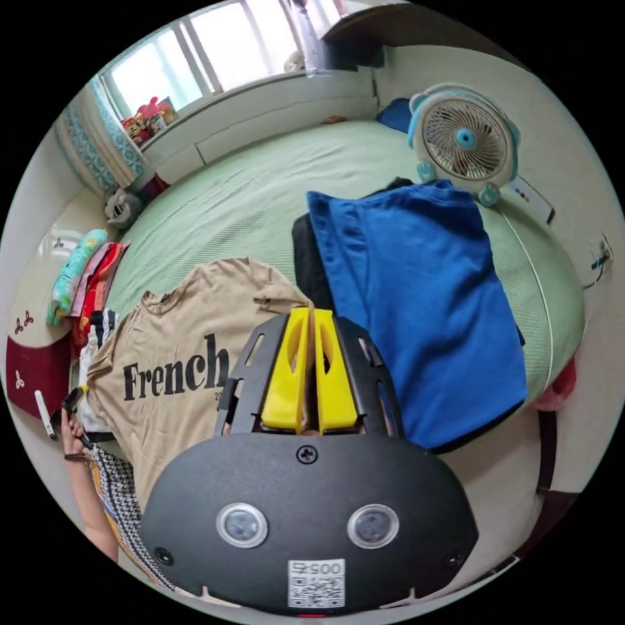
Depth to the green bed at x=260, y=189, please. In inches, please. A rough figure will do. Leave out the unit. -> 18
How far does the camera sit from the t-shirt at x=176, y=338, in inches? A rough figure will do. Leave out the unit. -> 12
